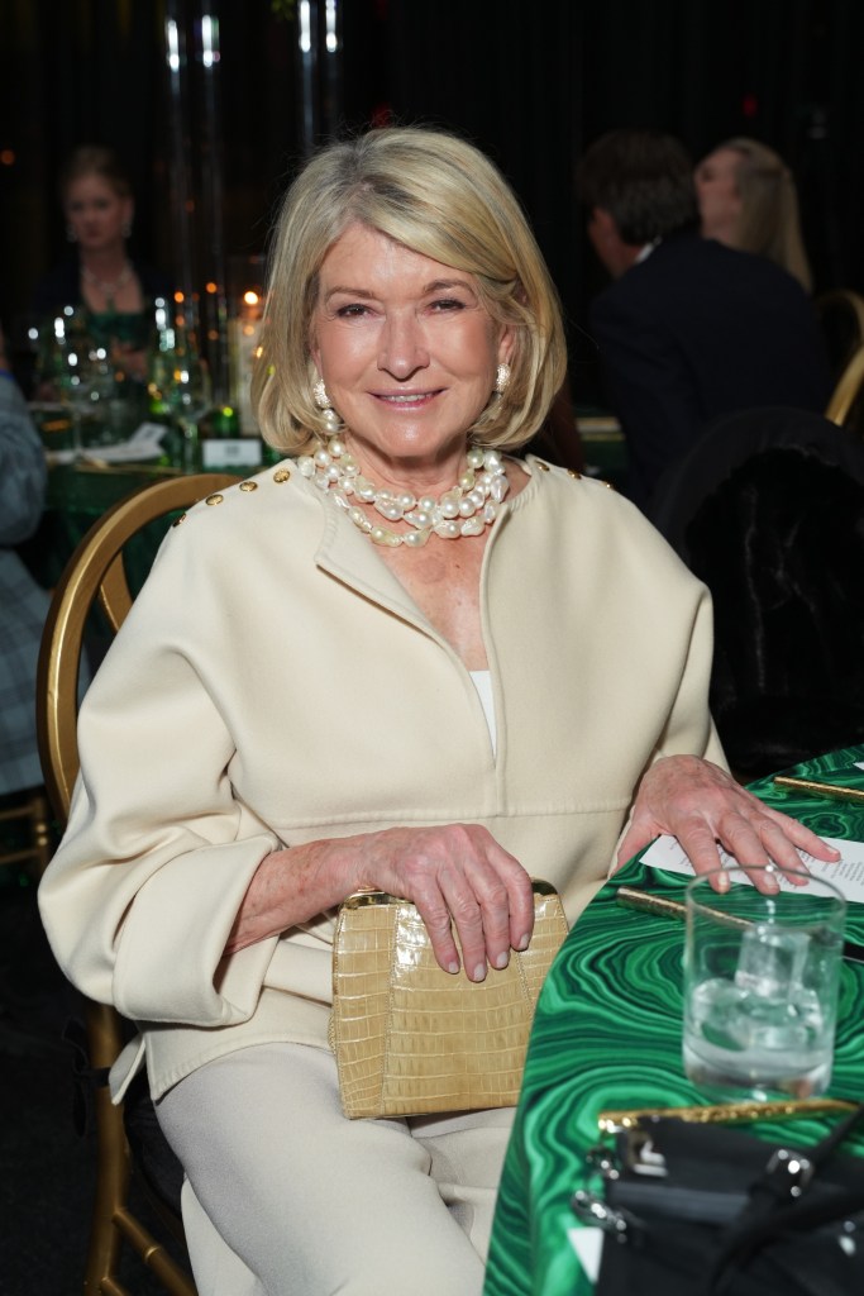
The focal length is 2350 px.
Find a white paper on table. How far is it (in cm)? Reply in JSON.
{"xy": [130, 447], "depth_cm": 355.5}
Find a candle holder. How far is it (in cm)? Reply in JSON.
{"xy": [244, 333], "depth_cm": 345.9}
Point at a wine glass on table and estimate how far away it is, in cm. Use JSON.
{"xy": [72, 379], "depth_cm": 357.0}
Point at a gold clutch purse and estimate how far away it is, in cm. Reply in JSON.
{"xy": [429, 1011], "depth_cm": 185.3}
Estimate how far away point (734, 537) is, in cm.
265.5
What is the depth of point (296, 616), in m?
2.06
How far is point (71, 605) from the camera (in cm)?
213.9
